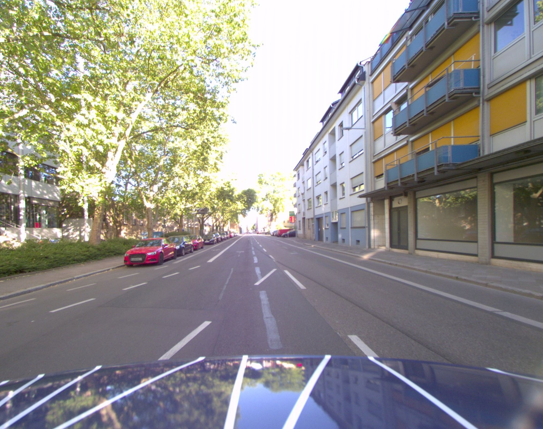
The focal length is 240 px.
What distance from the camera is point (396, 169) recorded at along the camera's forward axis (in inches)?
505

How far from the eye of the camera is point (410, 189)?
14.0 metres

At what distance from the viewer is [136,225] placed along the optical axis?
1943 inches

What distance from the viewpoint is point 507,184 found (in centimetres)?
927

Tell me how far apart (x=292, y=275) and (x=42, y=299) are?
7800mm

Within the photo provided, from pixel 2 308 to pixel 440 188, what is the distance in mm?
16341

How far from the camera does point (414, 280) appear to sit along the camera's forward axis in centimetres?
856

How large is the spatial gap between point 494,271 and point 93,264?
17.7 metres

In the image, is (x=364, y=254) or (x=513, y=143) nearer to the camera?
(x=513, y=143)

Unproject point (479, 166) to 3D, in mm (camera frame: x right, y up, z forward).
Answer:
(6893, 1539, 9181)

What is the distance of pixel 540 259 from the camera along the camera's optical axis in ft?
27.1

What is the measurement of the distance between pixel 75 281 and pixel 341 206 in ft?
68.8

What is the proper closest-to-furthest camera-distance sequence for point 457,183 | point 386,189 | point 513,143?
point 513,143 → point 457,183 → point 386,189

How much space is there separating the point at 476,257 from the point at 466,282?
3201mm

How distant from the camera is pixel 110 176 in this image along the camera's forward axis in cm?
1421

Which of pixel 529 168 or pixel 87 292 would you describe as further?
pixel 529 168

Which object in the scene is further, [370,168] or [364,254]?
[370,168]

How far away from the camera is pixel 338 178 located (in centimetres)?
2457

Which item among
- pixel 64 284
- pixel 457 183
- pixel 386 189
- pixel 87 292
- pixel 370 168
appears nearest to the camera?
pixel 87 292

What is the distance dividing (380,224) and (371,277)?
9.94 metres

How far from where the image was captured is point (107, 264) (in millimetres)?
12371

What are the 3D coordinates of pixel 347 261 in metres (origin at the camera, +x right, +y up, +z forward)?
(3.98, -2.56, 13.47)

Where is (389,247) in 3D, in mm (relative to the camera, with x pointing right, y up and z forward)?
(7187, -2122, 15913)
